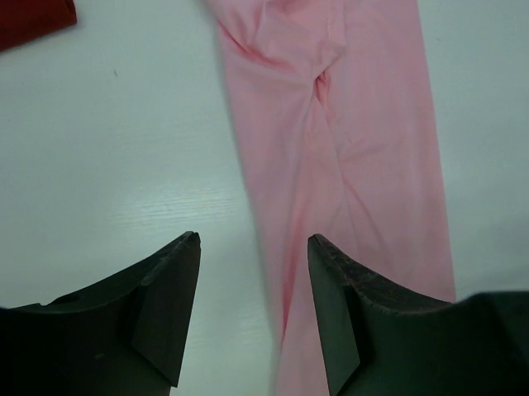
left or right of the jaws: the pink cloth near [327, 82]

Right

Question for the scene: gripper goes 40cm ahead in its facing direction — is the pink cloth still beyond it?

No

